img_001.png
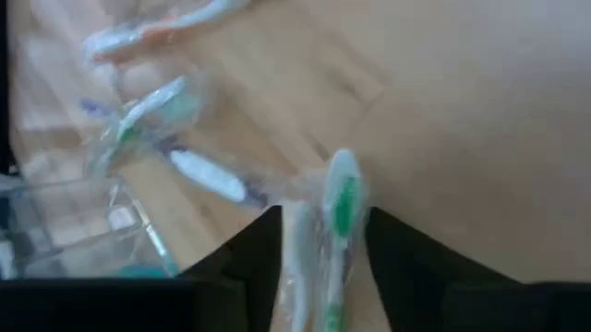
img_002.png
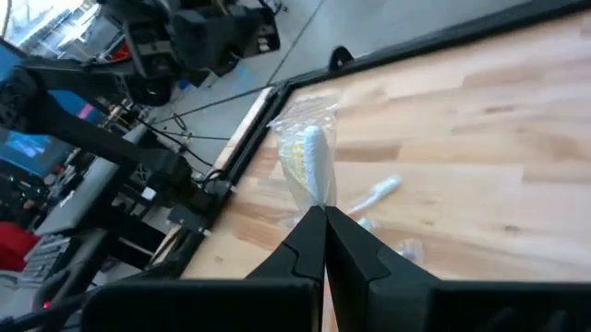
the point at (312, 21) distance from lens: 3862 mm.
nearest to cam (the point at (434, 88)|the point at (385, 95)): The point at (434, 88).
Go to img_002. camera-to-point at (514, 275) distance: 254 mm.
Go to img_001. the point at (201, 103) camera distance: 156 mm.
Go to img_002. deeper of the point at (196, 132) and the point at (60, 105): The point at (196, 132).
